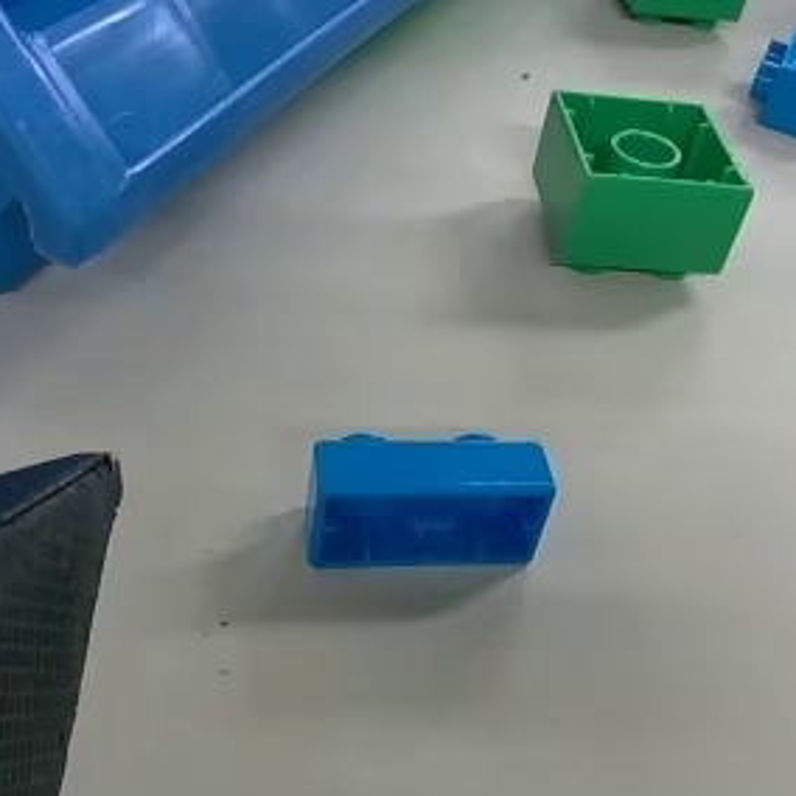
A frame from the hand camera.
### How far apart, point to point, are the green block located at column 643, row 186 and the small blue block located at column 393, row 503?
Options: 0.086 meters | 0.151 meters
0.086 meters

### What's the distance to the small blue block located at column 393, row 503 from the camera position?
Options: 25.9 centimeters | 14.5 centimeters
14.5 centimeters

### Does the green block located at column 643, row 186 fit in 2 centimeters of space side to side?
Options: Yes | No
No

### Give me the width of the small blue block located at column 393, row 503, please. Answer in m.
0.017 meters

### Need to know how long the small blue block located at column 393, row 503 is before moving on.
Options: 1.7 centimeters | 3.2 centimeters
3.2 centimeters

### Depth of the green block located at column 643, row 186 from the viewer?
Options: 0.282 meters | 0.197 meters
0.197 meters

